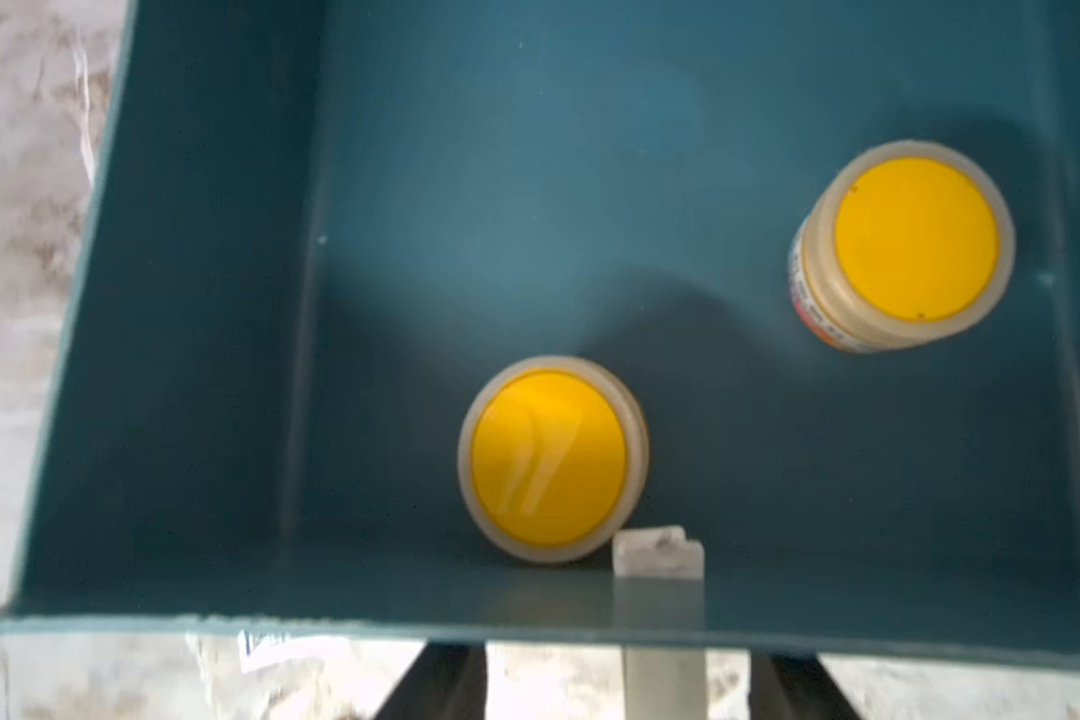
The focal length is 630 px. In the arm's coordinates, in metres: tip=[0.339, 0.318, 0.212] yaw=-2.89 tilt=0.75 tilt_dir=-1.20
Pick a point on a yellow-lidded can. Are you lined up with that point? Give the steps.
Yellow-lidded can: pixel (903, 241)
Where the gripper would land if it went straight down: (621, 648)
Gap right in the picture: about 0.049 m
Gap up in the picture: about 0.061 m
Picture right, in the arm's axes = (cos(yaw), sin(yaw)) = (cos(-2.89), sin(-2.89)) = (-0.969, -0.249)
Picture up, in the arm's axes = (-sin(yaw), cos(yaw)) = (0.249, -0.969)
Move = gap right * picture right + gap up * picture up = 0.049 * (-0.969, -0.249) + 0.061 * (0.249, -0.969) = (-0.032, -0.071) m
Goal = tip + move = (0.339, 0.318) + (-0.032, -0.071) = (0.307, 0.247) m
Length of the move = sqrt((-0.032)^2 + (-0.071)^2) = 0.078 m
Lined up (within 0.02 m)? 0.078 >= 0.02, so no
